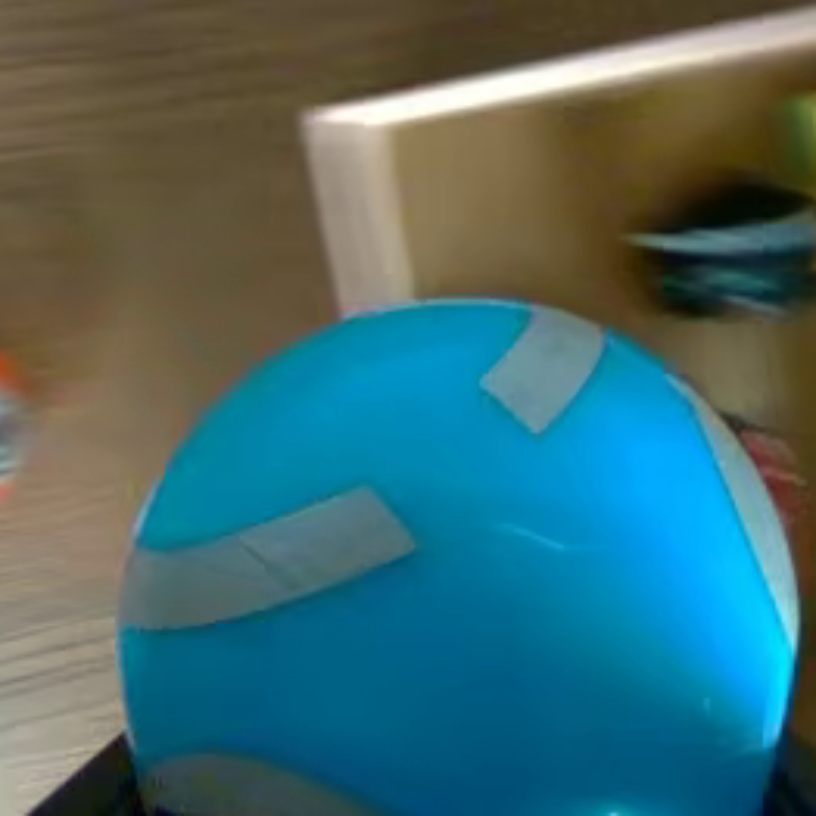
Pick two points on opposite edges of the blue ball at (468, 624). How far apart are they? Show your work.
Physical size ≈ 4.9 cm
Endpoints: (123, 624), (795, 624)
Size in pixels = 795 - 123 = 672 px
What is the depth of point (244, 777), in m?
0.067
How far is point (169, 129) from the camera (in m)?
0.286
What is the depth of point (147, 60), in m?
0.282
